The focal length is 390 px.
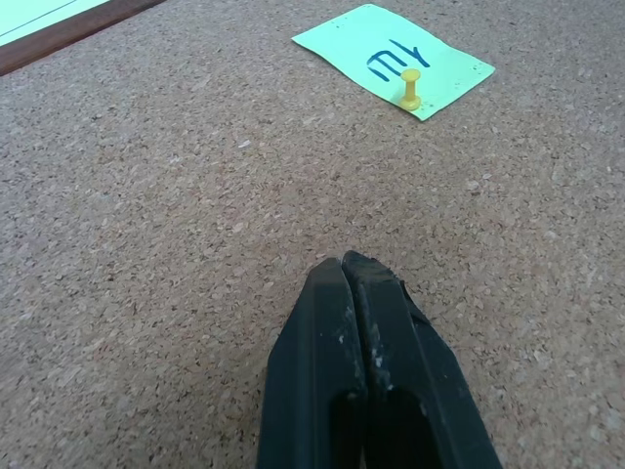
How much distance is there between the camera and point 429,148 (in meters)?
0.134

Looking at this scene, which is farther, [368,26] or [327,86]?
[368,26]

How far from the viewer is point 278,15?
0.187 meters

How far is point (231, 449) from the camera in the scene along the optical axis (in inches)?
3.29

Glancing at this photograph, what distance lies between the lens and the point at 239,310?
0.101m

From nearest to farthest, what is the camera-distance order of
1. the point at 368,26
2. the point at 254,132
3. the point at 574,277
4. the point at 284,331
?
the point at 284,331
the point at 574,277
the point at 254,132
the point at 368,26

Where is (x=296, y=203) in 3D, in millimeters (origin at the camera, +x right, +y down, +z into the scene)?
(-4, -11, 121)

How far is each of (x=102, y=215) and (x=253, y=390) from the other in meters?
0.073

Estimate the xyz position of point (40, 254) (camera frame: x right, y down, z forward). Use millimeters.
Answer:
(-79, 4, 112)

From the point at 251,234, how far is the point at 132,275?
3.5 cm

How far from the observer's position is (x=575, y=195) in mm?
122

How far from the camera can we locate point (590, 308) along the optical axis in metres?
0.100

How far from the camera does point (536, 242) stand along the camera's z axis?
11.2 cm

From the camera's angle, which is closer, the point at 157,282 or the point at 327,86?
the point at 157,282

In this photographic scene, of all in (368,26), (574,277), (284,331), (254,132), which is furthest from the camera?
(368,26)

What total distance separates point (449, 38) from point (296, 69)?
7.4 centimetres

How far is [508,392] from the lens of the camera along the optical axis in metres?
0.089

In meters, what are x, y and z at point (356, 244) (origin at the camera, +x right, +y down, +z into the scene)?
(0.013, 0.002, 0.112)

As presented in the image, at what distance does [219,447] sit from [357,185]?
0.272ft

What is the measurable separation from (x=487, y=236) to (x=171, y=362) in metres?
0.093

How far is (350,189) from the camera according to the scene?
4.88 inches

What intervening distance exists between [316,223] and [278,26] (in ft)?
0.382
